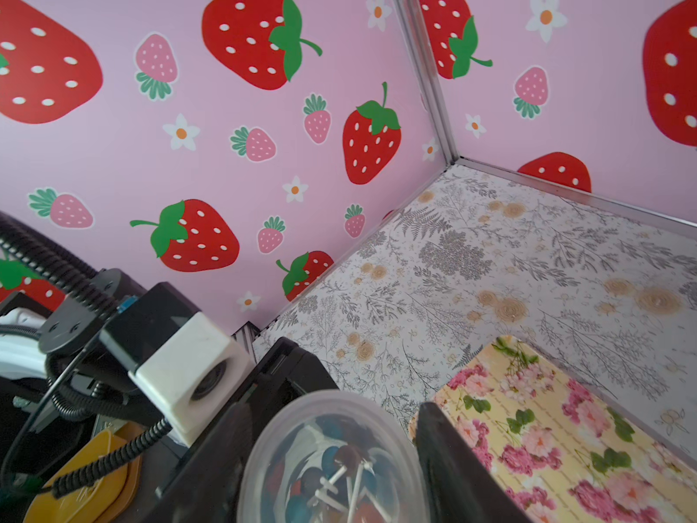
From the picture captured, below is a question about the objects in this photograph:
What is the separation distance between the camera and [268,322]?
852 mm

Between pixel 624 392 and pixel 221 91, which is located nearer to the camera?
pixel 624 392

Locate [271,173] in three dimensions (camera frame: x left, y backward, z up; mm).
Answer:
(180, -667, 191)

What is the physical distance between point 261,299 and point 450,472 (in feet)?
2.56

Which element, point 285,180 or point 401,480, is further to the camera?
point 285,180

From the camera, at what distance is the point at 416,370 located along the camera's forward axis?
517 millimetres

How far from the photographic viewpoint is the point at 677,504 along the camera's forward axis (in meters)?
0.31

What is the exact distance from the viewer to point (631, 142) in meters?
0.47

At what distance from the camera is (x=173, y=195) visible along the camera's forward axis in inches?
23.44

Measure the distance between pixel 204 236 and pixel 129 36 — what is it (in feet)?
1.18

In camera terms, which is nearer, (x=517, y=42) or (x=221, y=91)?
(x=517, y=42)

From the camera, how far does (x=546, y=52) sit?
48.2cm

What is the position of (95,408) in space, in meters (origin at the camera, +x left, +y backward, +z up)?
(0.174, -0.192, -0.094)

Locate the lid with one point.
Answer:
[331, 456]

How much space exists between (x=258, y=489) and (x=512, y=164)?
0.78m

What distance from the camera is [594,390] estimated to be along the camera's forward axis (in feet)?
1.29

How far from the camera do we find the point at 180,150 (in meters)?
0.57

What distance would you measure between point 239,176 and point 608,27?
0.64m
